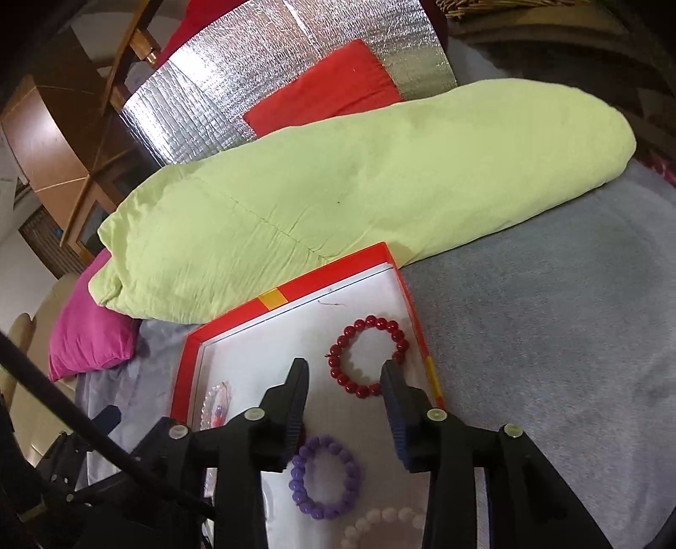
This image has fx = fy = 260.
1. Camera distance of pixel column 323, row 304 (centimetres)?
24.2 centimetres.
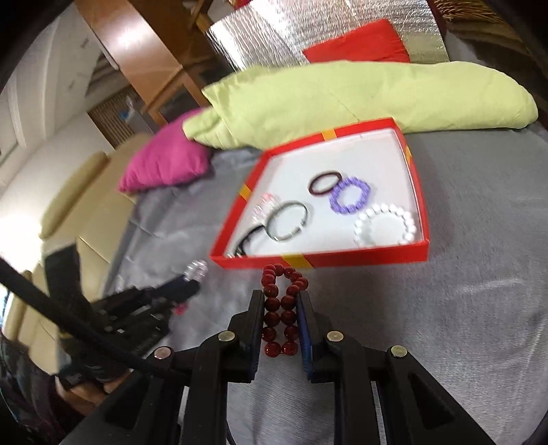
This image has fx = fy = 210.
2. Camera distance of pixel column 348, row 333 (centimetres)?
15.8 centimetres.
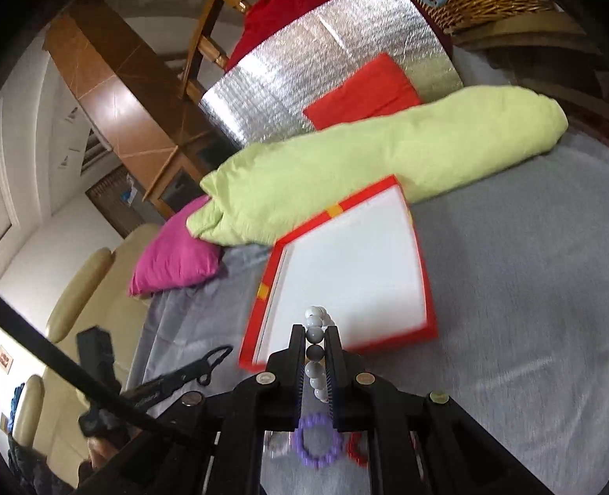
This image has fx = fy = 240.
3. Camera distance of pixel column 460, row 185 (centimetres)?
30.7 centimetres.
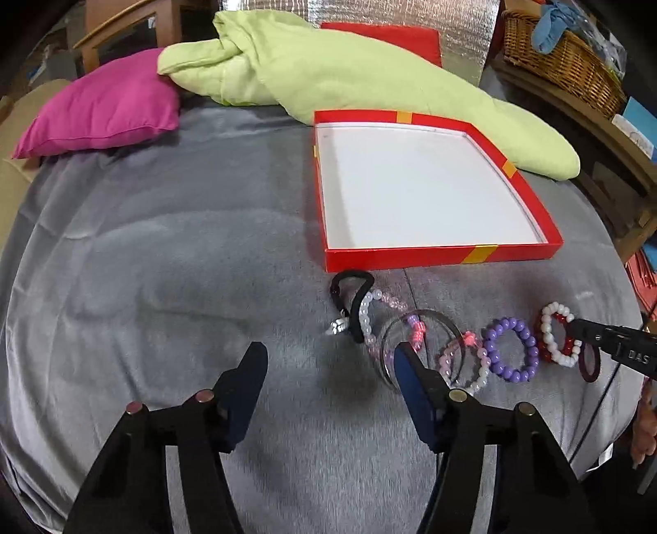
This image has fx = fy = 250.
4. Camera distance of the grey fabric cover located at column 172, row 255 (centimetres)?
19.9 centimetres.
